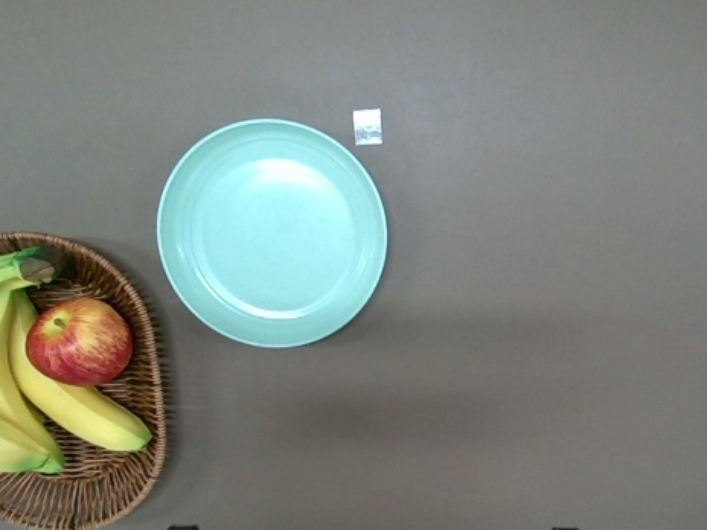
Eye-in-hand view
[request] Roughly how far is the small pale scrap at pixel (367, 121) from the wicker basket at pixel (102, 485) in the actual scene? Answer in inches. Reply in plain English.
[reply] Straight line: 17 in.
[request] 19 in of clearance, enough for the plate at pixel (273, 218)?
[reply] Yes
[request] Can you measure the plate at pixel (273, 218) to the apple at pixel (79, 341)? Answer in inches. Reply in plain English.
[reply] Estimated: 7 in.
